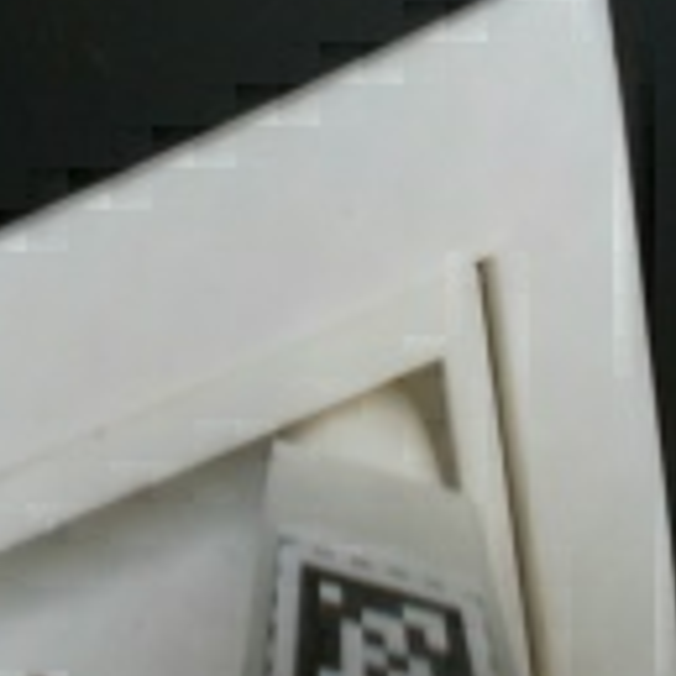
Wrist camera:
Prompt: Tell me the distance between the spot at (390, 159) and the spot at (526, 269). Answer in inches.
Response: 0.8 inches

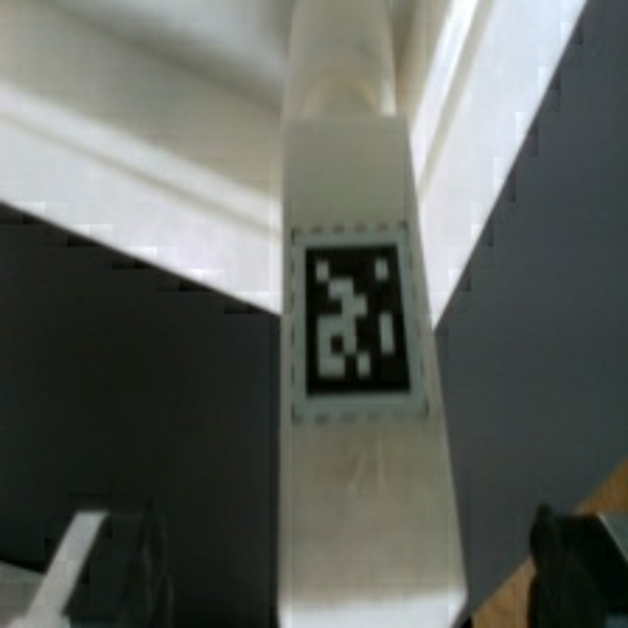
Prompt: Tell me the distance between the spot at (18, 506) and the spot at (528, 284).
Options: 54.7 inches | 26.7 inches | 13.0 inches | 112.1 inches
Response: 13.0 inches

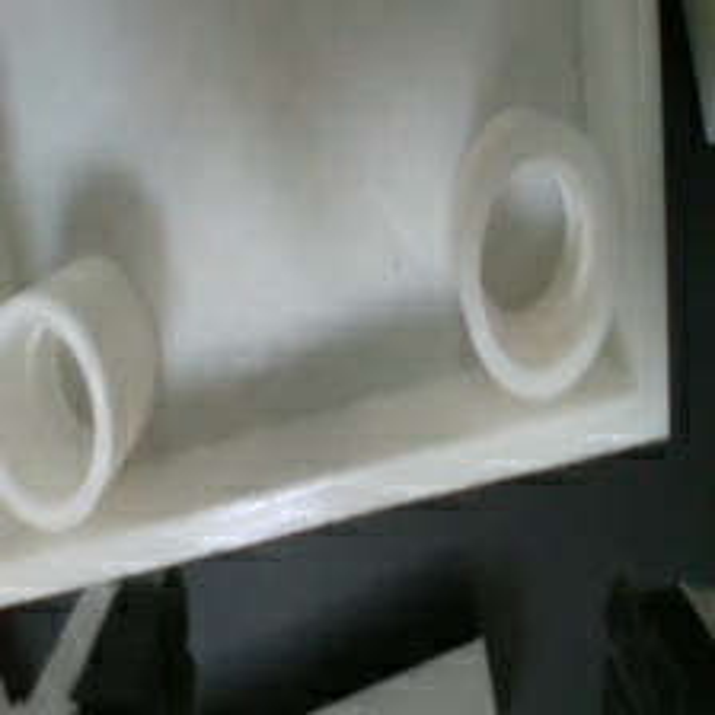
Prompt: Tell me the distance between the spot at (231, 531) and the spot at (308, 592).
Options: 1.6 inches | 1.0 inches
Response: 1.6 inches

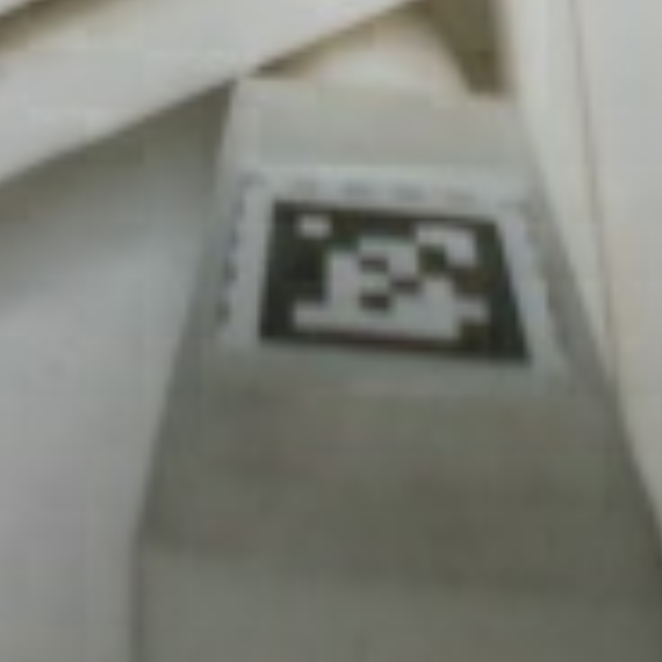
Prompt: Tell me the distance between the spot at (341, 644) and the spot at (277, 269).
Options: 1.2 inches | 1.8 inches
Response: 1.2 inches

